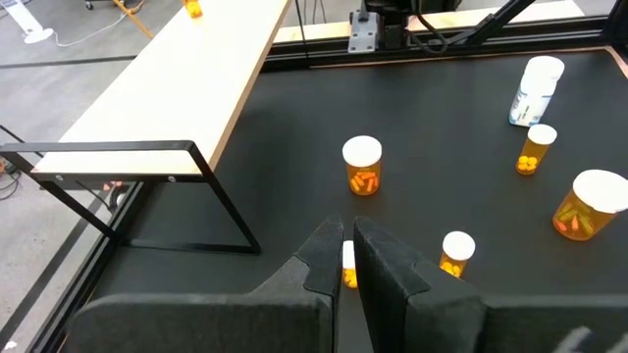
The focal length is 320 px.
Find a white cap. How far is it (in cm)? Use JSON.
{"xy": [363, 147], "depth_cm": 37.8}
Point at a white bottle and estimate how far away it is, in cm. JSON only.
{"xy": [546, 68], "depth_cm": 39.1}
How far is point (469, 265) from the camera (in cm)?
33.6
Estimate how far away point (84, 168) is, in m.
0.304
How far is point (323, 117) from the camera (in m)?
0.529
